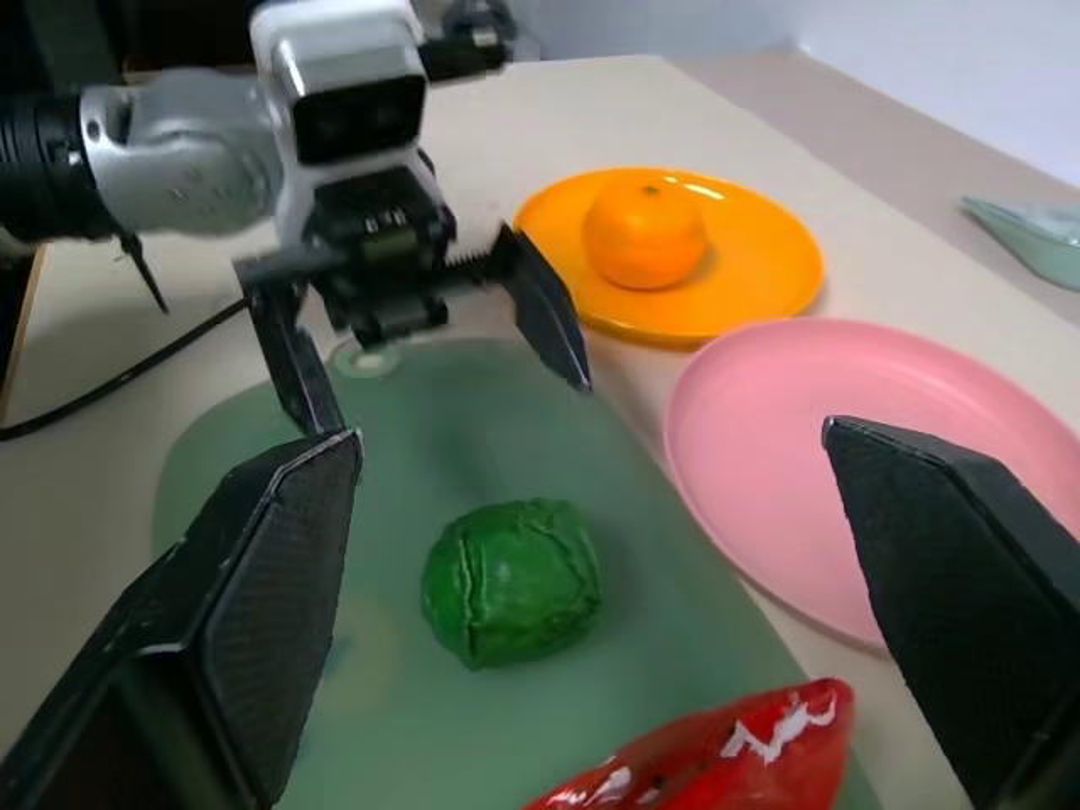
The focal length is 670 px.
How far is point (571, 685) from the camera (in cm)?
23.6
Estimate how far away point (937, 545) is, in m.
0.07
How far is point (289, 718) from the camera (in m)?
0.07
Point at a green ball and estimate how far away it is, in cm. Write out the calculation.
Location: (512, 583)
Endpoints: (424, 599), (595, 568)
Size in pixels = sqrt((595 - 424)**2 + (599 - 568)**2) = 174 px
Physical size ~ 5.8 cm
Depth = focal length * physical size / size in pixels = 670 * 5.8 / 174 = 22.3 cm
